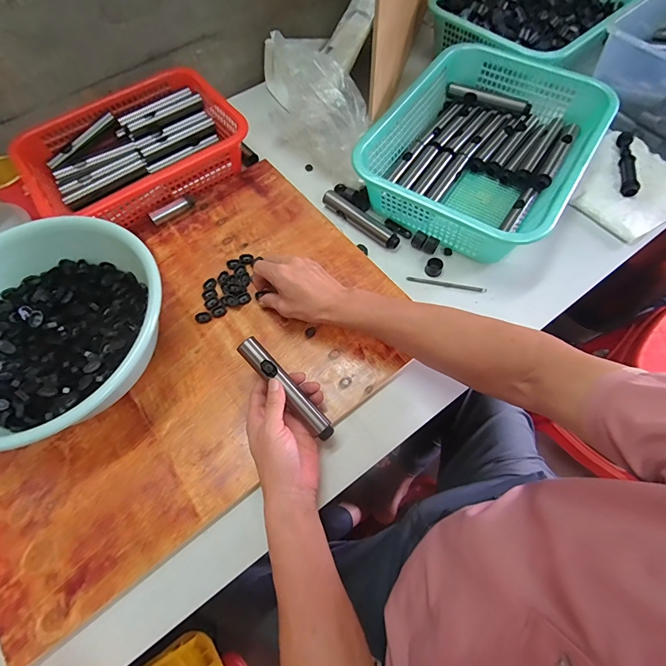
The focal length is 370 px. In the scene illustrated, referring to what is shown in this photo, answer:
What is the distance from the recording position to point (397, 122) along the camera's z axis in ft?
1.973

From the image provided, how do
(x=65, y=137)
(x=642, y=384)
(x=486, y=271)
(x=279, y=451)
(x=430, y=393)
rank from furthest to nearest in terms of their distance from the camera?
1. (x=65, y=137)
2. (x=486, y=271)
3. (x=430, y=393)
4. (x=279, y=451)
5. (x=642, y=384)

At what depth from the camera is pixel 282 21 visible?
721 millimetres

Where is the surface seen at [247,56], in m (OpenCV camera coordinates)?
(-0.171, -0.552, 0.730)

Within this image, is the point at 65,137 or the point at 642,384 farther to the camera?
the point at 65,137

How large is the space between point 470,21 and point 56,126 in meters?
0.755

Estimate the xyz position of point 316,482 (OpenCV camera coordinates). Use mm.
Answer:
(-19, 168, 410)

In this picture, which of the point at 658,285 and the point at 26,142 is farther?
the point at 658,285

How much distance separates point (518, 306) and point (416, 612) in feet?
1.351

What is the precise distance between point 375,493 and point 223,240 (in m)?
0.710

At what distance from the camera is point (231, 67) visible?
28.68 inches

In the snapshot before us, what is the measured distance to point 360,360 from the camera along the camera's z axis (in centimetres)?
49.6

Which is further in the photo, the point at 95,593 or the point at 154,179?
the point at 154,179

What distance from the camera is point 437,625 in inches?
13.02

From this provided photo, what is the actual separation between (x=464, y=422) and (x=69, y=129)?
86.4 centimetres

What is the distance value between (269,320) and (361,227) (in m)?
0.220

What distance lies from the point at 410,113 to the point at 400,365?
438 millimetres

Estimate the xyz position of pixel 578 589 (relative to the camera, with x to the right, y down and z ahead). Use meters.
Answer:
(0.154, 0.160, 0.228)

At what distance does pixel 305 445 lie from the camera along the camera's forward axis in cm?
42.8

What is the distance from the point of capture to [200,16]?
2.089 ft

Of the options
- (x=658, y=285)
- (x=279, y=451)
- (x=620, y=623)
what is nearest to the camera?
(x=620, y=623)

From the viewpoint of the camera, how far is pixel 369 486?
930mm

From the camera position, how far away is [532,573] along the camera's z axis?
0.900ft
